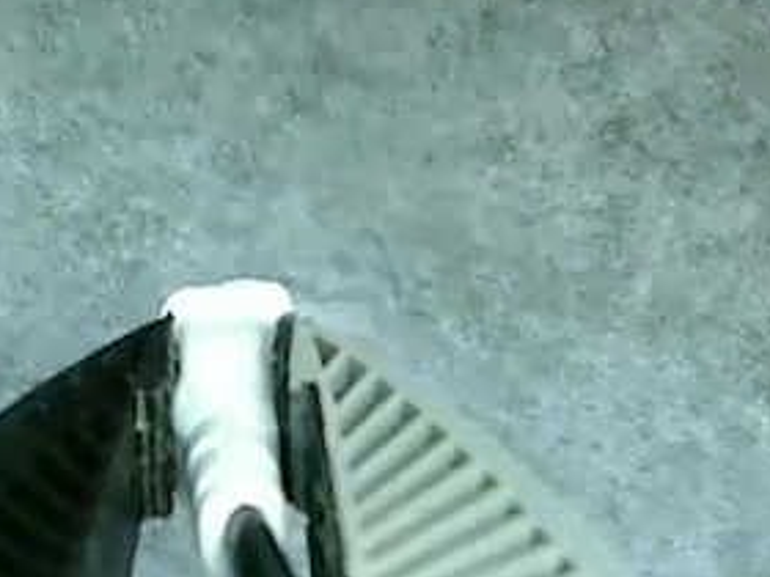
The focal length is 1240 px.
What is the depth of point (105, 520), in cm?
10.6
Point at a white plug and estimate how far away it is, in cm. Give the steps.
Location: (221, 322)
Opposite edges: (177, 435), (276, 428)
Span in the image = √((276 − 177)² + (435 − 428)²) = 99 px
True span ≈ 1.0 cm
Distance from the camera = focal length × true span ÷ span in the image = 1240 × 1.0 ÷ 99 = 12.5 cm
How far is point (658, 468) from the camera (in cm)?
19.6
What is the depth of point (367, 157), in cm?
18.5
